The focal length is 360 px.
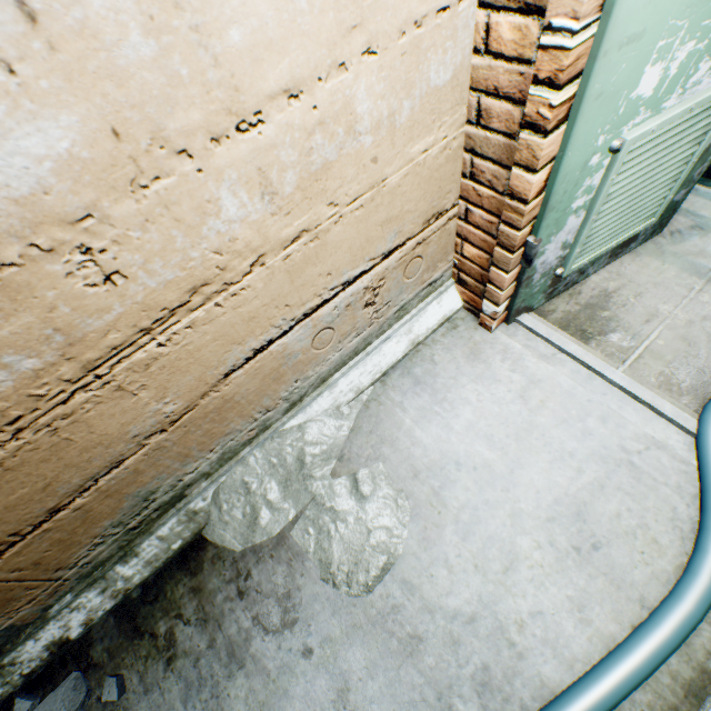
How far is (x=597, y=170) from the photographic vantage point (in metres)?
1.23

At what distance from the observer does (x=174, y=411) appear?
1.15m

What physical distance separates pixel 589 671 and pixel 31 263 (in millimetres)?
1832

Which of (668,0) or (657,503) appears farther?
(657,503)

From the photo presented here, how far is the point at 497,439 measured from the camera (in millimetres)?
1573

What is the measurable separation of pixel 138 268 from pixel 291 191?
42 centimetres

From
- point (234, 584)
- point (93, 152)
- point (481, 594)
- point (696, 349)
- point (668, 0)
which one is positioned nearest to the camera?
point (93, 152)

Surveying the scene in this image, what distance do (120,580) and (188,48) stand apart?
5.94 ft

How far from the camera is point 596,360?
1.64 m

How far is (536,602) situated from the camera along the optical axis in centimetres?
127

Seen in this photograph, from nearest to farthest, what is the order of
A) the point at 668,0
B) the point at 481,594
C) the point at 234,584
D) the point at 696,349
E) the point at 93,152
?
1. the point at 93,152
2. the point at 668,0
3. the point at 481,594
4. the point at 234,584
5. the point at 696,349

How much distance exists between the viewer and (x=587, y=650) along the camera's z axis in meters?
1.18

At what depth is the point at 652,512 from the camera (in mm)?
1344

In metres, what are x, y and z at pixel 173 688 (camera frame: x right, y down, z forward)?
(-0.67, 1.23, 1.32)

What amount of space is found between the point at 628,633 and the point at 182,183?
5.97 ft

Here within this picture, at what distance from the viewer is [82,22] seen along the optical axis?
0.53 metres

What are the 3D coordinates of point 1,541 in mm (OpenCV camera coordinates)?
(-1017, 535, 1021)

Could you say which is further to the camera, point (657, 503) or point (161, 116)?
point (657, 503)

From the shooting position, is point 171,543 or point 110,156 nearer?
point 110,156

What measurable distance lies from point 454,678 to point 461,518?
1.65 feet

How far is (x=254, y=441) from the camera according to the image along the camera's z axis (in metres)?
1.58

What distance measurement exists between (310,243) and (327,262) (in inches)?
4.4

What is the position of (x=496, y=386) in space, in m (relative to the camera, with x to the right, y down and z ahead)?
(0.67, 0.15, 1.70)
